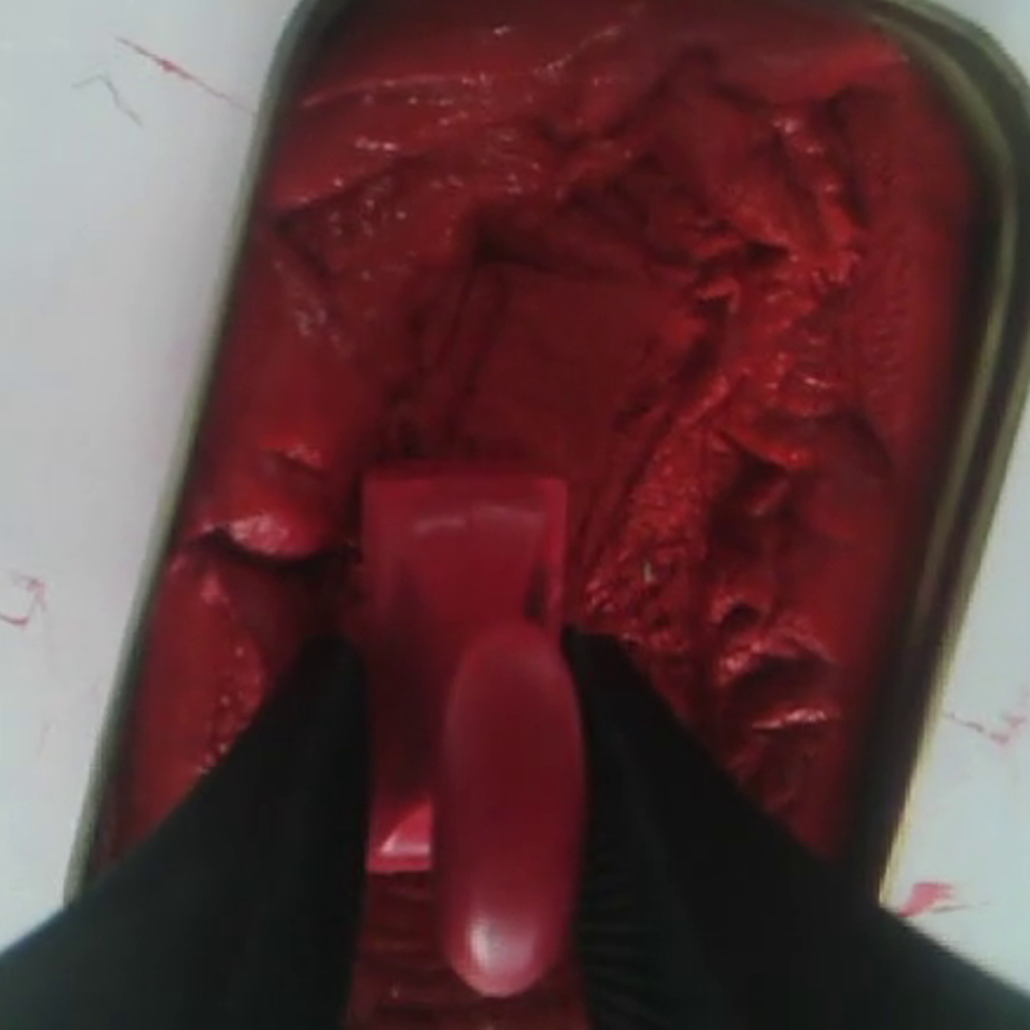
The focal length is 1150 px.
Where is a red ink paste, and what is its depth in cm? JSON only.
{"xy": [612, 224], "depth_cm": 12.0}
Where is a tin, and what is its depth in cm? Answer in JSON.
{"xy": [1002, 125], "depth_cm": 12.3}
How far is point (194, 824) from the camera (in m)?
0.081
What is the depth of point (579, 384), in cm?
12.0
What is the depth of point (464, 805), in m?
0.093
